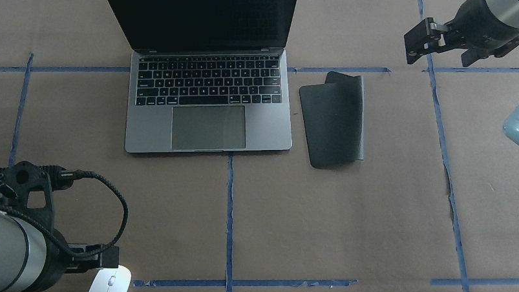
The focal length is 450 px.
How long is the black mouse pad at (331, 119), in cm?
19.3
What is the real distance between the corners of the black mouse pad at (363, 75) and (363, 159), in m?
0.166
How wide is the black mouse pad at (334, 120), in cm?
10.7
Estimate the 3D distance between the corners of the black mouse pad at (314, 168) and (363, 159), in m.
0.091
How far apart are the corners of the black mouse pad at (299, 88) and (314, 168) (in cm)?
16.2
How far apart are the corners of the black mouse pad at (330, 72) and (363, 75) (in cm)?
6.4
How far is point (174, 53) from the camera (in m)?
0.898
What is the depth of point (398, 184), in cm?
82.1
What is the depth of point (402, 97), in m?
0.883
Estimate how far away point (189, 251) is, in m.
0.774
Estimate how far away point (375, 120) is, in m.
0.861
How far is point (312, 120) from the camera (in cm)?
85.9
